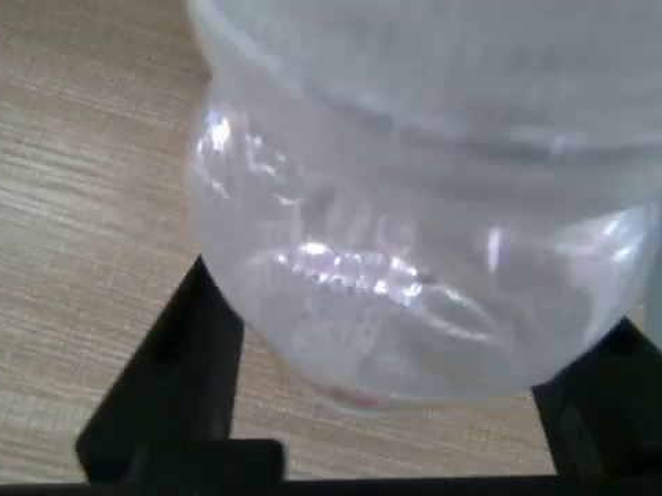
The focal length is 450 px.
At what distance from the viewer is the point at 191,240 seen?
20.1 centimetres

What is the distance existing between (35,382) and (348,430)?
0.129 meters

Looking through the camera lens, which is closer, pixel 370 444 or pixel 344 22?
pixel 370 444

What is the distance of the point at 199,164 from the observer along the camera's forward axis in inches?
8.27

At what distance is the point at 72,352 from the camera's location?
18.4cm

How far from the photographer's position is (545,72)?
0.238m

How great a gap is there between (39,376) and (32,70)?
0.460 feet

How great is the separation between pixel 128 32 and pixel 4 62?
0.189 feet

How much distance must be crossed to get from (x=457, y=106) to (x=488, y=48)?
4.0 centimetres

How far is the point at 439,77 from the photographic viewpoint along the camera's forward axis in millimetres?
234

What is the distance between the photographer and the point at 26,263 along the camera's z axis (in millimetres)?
189

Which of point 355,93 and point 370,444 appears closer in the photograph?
point 370,444

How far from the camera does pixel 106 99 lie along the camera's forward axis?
211 mm

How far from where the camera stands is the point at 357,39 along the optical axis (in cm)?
23.2

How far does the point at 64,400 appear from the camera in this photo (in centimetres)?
17.9

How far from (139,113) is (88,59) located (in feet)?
0.123

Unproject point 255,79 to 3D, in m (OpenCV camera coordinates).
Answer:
(-0.038, -0.085, 0.225)

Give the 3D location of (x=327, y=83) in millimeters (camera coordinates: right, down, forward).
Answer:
(-2, -84, 228)

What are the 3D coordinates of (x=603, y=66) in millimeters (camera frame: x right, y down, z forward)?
(146, -97, 239)

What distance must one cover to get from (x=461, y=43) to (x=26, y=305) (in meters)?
0.241
